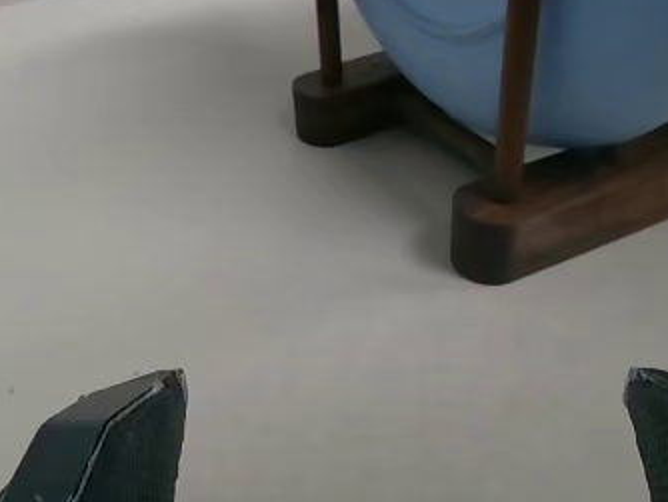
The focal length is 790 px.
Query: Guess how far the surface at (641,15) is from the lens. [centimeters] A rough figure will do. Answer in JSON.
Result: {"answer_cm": 18}
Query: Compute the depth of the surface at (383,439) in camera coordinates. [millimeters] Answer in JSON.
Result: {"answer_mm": 165}
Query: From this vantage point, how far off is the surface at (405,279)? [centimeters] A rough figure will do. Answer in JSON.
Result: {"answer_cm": 22}
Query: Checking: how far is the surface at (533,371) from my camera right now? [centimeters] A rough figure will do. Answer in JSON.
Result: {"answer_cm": 18}
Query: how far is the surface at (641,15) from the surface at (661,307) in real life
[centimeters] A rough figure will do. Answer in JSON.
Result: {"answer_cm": 7}
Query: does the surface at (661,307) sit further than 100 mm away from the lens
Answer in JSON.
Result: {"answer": true}
